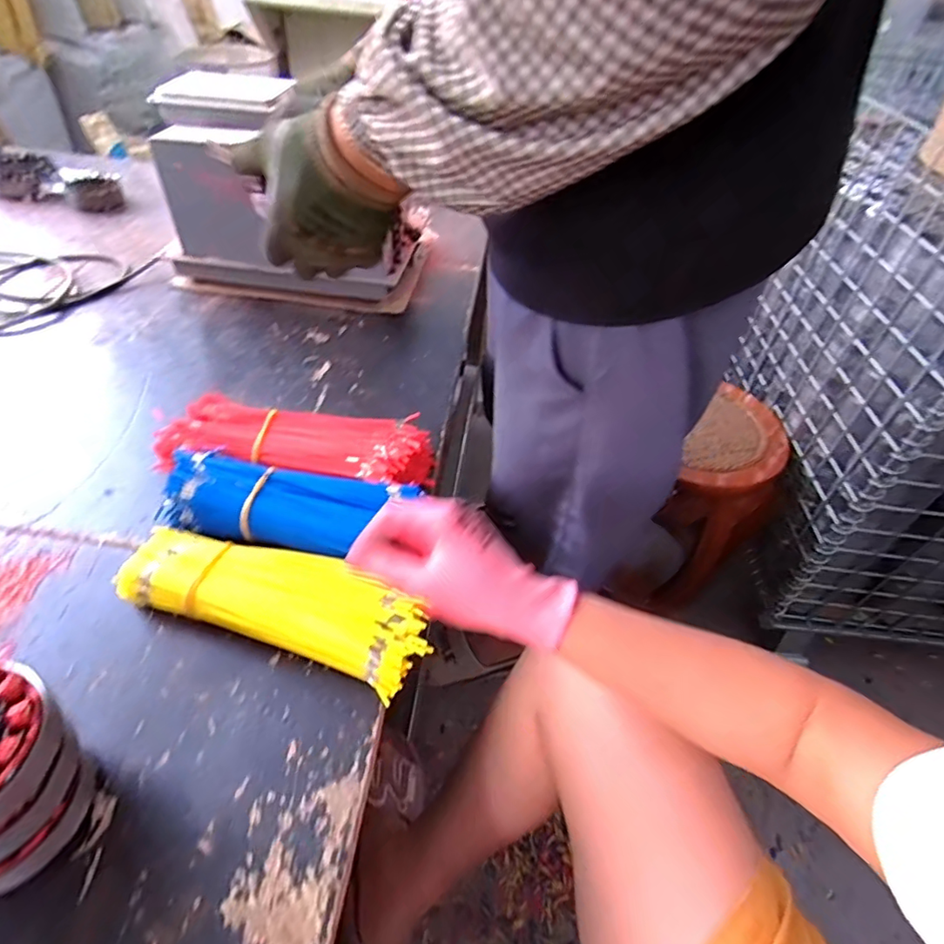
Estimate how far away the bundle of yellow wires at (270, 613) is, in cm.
44.0
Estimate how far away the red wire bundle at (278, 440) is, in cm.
55.2
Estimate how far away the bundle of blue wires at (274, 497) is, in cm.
49.6
